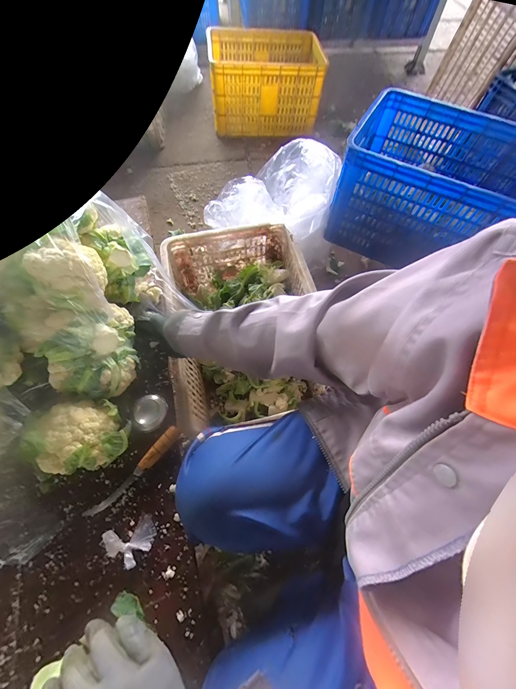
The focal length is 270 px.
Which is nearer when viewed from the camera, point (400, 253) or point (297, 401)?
point (297, 401)

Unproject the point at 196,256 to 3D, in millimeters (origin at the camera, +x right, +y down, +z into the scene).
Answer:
(-178, -254, 772)

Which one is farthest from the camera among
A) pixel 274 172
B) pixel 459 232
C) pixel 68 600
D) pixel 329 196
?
pixel 274 172

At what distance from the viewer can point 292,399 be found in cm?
75.2

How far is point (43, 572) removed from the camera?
16.42 inches

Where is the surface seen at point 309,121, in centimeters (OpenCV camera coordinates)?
(28.4, -122.7, 146.7)

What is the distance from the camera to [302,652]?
0.31 m

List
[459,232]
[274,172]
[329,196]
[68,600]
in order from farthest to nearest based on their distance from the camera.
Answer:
[274,172] > [329,196] > [459,232] > [68,600]

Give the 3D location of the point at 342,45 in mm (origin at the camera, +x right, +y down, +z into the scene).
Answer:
(556, -1961, 1752)

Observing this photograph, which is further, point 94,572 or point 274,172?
point 274,172

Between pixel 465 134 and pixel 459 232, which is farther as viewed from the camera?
pixel 465 134

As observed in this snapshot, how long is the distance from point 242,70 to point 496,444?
5.462ft

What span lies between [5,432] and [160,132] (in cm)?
153.1

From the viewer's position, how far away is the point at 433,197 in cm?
67.9

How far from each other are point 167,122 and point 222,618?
1.95 metres

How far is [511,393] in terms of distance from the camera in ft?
0.43

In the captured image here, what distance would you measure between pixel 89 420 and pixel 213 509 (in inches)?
9.67

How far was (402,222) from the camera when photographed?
75.8 cm

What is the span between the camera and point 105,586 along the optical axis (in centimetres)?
41.0

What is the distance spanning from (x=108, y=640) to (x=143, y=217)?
2.658ft

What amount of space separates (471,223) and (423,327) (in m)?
0.76

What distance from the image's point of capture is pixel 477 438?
141mm

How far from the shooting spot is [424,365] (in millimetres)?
174
